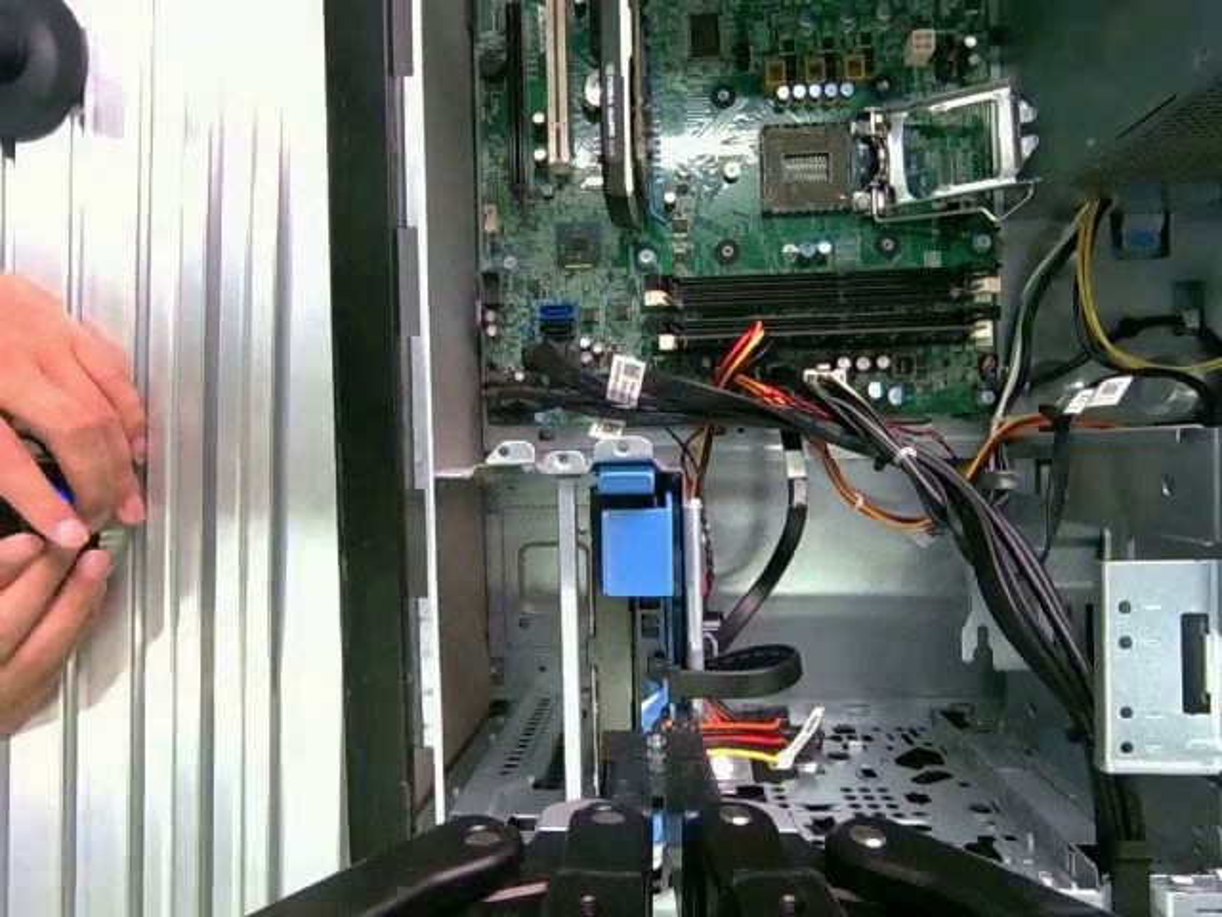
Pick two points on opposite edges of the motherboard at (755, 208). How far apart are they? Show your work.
True size ≈ 23.2 cm
Edge pixels: (482, 208), (986, 208)
Size in pixels = 986 - 482 = 504 px
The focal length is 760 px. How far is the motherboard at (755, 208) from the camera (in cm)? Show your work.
Depth = focal length × true size / size in pixels = 760 × 23.2 / 504 = 35.0 cm
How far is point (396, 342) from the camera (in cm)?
21.6
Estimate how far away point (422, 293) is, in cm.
22.0
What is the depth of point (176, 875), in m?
0.41
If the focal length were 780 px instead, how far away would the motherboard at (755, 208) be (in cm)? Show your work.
Depth = focal length × true size / size in pixels = 780 × 23.2 / 504 = 35.9 cm
